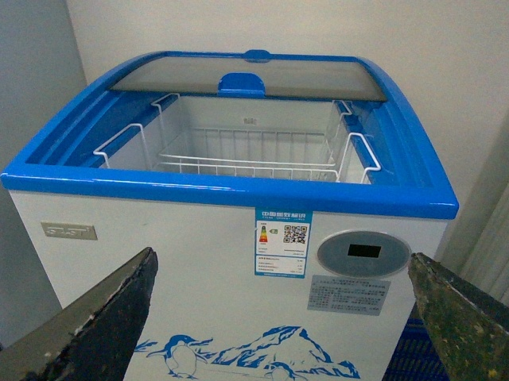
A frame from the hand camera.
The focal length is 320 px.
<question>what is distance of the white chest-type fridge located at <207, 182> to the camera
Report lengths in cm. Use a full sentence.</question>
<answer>Judging by eye, the white chest-type fridge located at <207, 182> is 35.4 cm from the camera.</answer>
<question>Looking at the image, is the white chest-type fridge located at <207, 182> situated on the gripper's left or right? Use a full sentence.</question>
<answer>Compared with the jaws, the white chest-type fridge located at <207, 182> is off to the left.</answer>
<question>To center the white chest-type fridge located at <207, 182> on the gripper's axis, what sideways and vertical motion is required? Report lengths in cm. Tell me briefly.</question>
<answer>Shift 6.0 cm left and 9.5 cm down.</answer>
